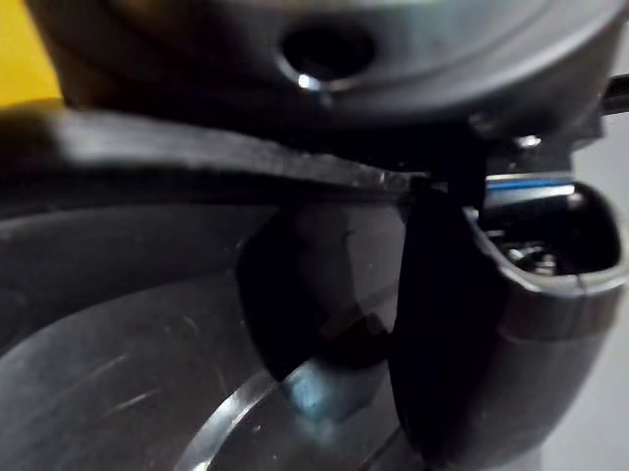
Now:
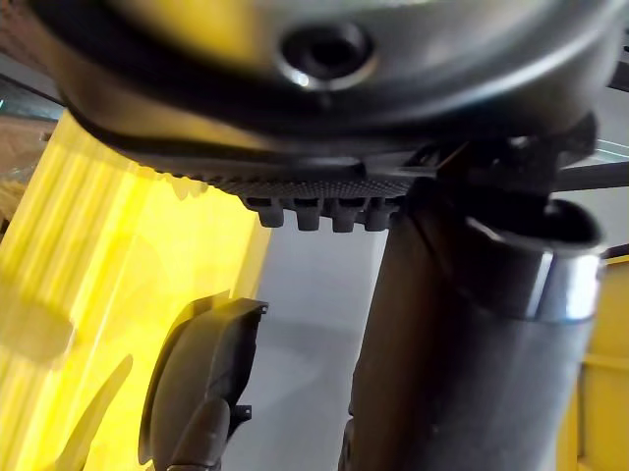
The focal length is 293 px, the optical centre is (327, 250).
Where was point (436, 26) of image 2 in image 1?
moved
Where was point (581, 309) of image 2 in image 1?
moved
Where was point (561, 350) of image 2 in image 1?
moved
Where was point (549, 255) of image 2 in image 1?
moved
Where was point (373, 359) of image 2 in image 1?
on the gripper
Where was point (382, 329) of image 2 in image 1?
on the gripper
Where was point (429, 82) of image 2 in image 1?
moved
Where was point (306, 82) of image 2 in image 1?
moved
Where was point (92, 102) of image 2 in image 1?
on the gripper
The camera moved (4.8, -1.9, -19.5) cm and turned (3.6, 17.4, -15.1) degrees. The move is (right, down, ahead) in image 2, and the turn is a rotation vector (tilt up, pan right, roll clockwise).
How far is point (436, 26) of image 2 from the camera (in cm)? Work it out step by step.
Same point in image 1: it moved, so can't triangulate
Estimated depth: about 4.0 cm
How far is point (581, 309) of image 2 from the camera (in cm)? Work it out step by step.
Same point in image 1: it moved, so can't triangulate
Estimated depth: about 4.5 cm
